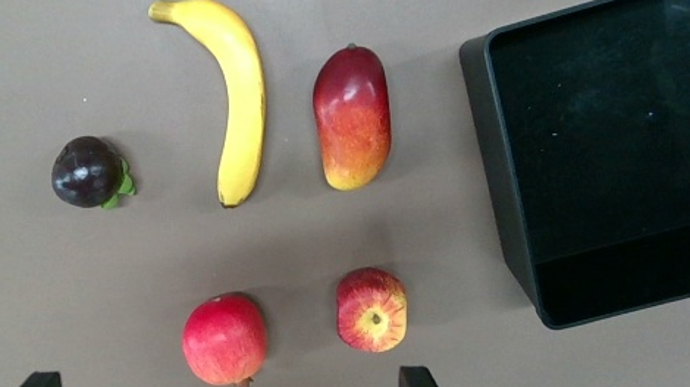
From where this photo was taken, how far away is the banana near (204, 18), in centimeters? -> around 47.2 centimeters
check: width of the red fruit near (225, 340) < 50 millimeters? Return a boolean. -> false
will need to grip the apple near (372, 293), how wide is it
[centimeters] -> around 5.7 centimeters
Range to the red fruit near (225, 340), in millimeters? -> around 493 millimeters
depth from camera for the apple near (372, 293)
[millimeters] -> around 487 millimeters
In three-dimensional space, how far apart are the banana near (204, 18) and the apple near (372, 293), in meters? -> around 0.273 meters
